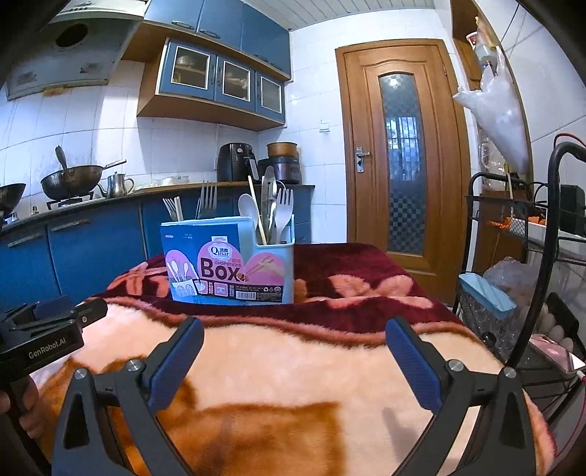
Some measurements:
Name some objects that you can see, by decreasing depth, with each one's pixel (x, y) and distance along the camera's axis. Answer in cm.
black air fryer: [236, 161], 125.6 cm
wooden door: [408, 160], 123.3 cm
silver kettle: [116, 188], 84.4 cm
metal fork: [169, 203], 32.4 cm
table knife: [263, 210], 32.3 cm
metal fork: [285, 201], 32.2 cm
metal fork: [207, 207], 28.0 cm
blue chopsticks box: [220, 261], 26.8 cm

